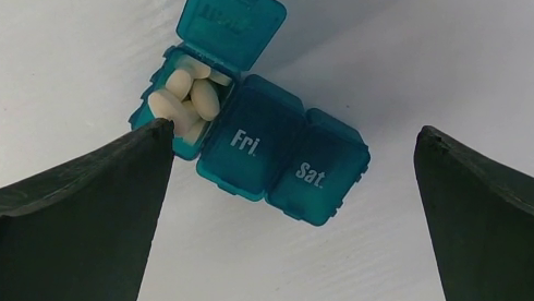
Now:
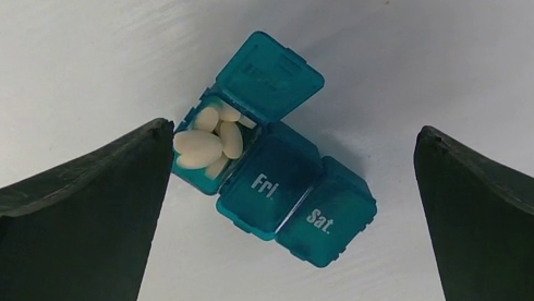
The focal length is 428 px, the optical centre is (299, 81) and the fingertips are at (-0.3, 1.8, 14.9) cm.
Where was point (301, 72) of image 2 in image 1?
[259, 4]
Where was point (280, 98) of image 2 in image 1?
[246, 41]
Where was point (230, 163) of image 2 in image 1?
[208, 125]
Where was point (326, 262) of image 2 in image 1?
[323, 219]
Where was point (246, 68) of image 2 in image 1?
[204, 10]
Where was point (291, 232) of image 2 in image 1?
[281, 190]
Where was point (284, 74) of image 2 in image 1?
[243, 10]
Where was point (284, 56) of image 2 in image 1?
out of view
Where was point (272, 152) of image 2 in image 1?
[249, 105]
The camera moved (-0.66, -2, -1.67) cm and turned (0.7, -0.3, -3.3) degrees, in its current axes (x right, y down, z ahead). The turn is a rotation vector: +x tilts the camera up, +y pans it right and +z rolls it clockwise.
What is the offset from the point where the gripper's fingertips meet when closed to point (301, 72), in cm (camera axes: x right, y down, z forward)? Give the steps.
In image 1: (259, 4)
Lens distortion: small
With the camera's turn undone = (259, 4) rotated by (-0.7, 0.3, 3.3) degrees = (266, 7)
Disparity in y = 7 - 72 = -65 px
Pixels from centre = 7 - 81 = -74 px
Depth = (focal length * move down - pixels from centre * move ahead) / disparity = (428 * (-2) - (-74) * (-1.67)) / (-65) = (-856 - 123.58) / (-65) = -979.58 / (-65) = 15.1 cm
Right of the camera = (x - centre x) * depth / focal length = (301 - 299) * 15.1 / 428 = 0.1 cm
Down from the camera = (y - centre y) * depth / focal length = (72 - 81) * 15.1 / 428 = -0.3 cm
Offset = (right, down, depth) - fingertips = (0.1, -0.3, 15.1) - (-0.3, 1.8, 14.9) = (0.4, -2.1, 0.2) cm
Between the fingers? no
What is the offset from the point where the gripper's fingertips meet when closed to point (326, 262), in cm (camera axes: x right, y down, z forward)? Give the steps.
In image 1: (323, 219)
Lens distortion: small
With the camera's turn undone = (323, 219) rotated by (-0.7, 0.3, 3.3) degrees = (317, 226)
Disparity in y = 226 - 262 = -36 px
Pixels from centre = 226 - 81 = 145 px
Depth = (focal length * move down - pixels from centre * move ahead) / disparity = (428 * (-2) - 145 * (-1.67)) / (-36) = (-856 - (-242.15)) / (-36) = -613.85 / (-36) = 17.1 cm
Right of the camera = (x - centre x) * depth / focal length = (326 - 299) * 17.1 / 428 = 1.1 cm
Down from the camera = (y - centre y) * depth / focal length = (262 - 81) * 17.1 / 428 = 7.2 cm
Offset = (right, down, depth) - fingertips = (1.1, 7.2, 17.1) - (-0.3, 1.8, 14.9) = (1.4, 5.4, 2.2) cm
Between the fingers? no
